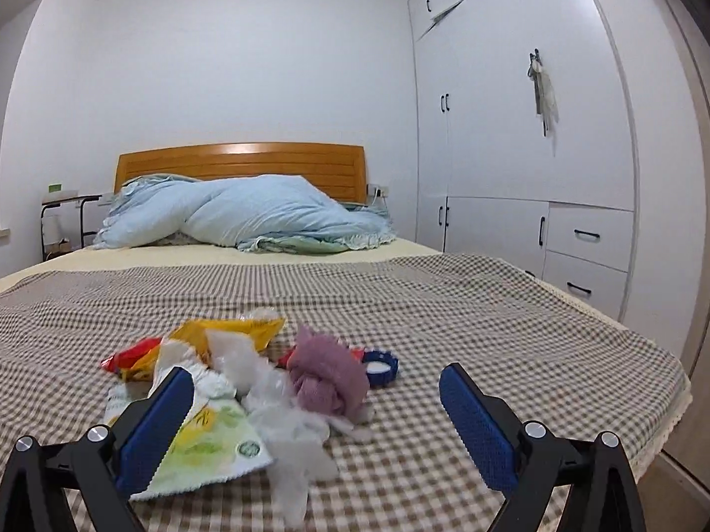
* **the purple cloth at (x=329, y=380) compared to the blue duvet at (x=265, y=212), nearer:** the purple cloth
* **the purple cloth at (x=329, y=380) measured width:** 74mm
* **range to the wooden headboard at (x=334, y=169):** 1999mm
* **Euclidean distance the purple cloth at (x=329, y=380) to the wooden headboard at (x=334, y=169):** 1954mm
